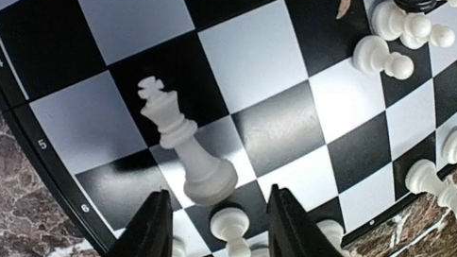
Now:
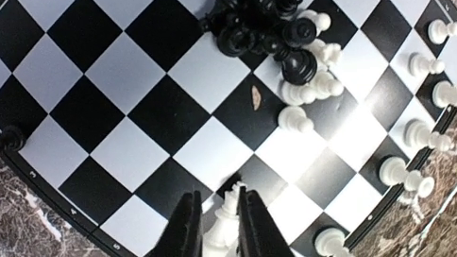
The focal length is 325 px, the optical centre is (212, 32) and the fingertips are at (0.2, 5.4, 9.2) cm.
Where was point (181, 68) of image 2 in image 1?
out of view
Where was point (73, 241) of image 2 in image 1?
out of view
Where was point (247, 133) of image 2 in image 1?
[312, 47]
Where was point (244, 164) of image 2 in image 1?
[288, 89]
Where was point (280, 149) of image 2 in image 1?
[338, 90]
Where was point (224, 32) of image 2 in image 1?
out of view
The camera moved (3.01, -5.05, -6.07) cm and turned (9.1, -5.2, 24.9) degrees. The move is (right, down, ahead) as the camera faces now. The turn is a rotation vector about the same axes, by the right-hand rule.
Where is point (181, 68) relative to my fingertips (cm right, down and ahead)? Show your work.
In image 1: out of view, so can't triangulate
Depth by eye ≈ 16.8 cm
Right of the camera = (x - centre x) * depth / focal length = (181 - 212) * 16.8 / 325 = -1.6 cm
Down from the camera = (y - centre y) * depth / focal length = (68 - 32) * 16.8 / 325 = 1.9 cm
From the fingertips = (right, down, depth) - fingertips = (-1.6, 1.9, 16.8) - (0.2, 5.4, 9.2) = (-1.8, -3.5, 7.6) cm
Would the fingertips close on that exact spot? no
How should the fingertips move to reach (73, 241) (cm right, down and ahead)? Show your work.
In image 1: out of view, so can't triangulate
Depth by eye ≈ 17.0 cm
Right of the camera ≈ -9.2 cm
Down from the camera ≈ 13.8 cm
From the fingertips = (right, down, depth) - fingertips = (-9.2, 13.8, 17.0) - (0.2, 5.4, 9.2) = (-9.4, 8.4, 7.8) cm
Would the fingertips close on that exact spot? no
